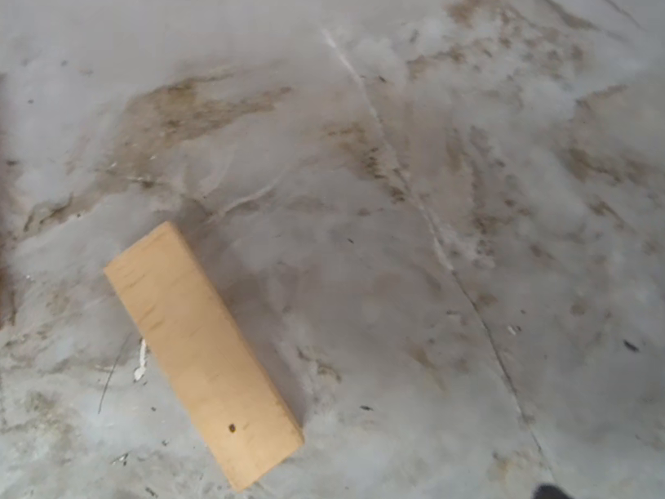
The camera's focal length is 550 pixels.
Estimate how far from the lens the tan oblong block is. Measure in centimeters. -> Depth: 16.6 centimetres.
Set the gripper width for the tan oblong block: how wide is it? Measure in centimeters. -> Maybe 2.6 centimetres.
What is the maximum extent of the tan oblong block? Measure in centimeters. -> Around 7.5 centimetres long.
